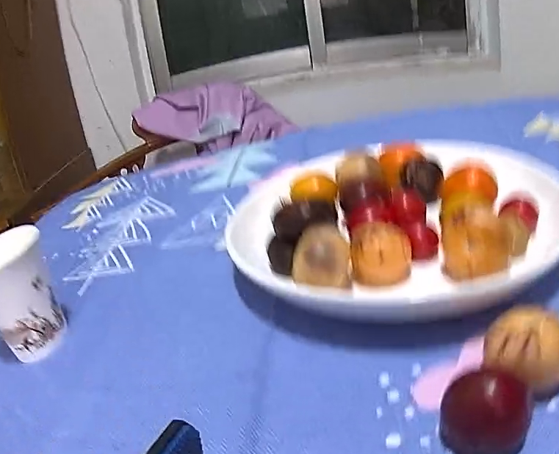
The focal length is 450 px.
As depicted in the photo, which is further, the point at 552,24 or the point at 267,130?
the point at 552,24

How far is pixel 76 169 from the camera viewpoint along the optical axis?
132.5cm

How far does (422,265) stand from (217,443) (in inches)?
6.74

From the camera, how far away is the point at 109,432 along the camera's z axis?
22.6 cm

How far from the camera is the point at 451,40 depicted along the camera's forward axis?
55.41 inches

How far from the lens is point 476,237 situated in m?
0.242

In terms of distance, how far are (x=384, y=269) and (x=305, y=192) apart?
0.124 m

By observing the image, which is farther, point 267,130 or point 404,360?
point 267,130

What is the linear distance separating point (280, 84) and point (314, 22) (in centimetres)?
24.1

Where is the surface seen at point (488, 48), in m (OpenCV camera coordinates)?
(0.671, -0.645, 1.355)

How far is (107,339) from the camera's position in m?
0.308

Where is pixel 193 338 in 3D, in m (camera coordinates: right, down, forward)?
(-0.058, 0.070, 0.286)

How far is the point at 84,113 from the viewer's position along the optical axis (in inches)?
55.65

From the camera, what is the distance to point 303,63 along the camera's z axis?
1.478 m

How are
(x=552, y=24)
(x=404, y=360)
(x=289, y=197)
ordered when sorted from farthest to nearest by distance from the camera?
(x=552, y=24) > (x=289, y=197) > (x=404, y=360)

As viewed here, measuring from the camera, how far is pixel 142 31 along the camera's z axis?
4.586ft

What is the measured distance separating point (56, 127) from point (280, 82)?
2.364 ft

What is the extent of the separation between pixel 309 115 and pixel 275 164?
3.156ft

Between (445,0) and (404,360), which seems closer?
(404,360)

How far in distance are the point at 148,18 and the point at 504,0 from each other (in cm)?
117.3

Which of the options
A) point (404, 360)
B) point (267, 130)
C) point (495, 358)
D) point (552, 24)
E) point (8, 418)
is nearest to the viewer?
point (495, 358)

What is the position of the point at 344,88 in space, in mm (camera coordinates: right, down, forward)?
(191, -451, 1412)

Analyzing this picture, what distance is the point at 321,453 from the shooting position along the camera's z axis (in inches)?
7.32
